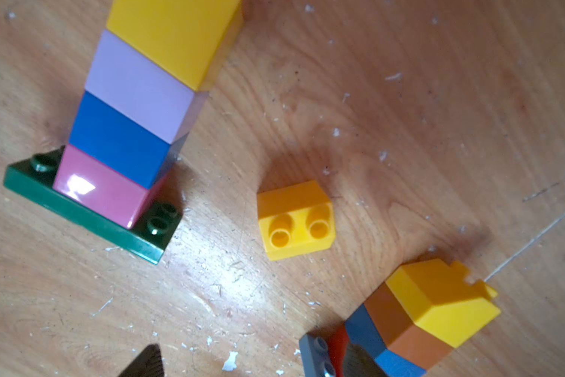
(1) The yellow brick at column 295, row 219 width? Don't use digits.
Solution: Three centimetres.
(2) Say the depth of the yellow brick at column 295, row 219. Don't use digits.
Solution: Eleven centimetres.
(3) Estimate the camera's range to the green tower at column 119, row 152. Don't use digits.
Solution: Nine centimetres.
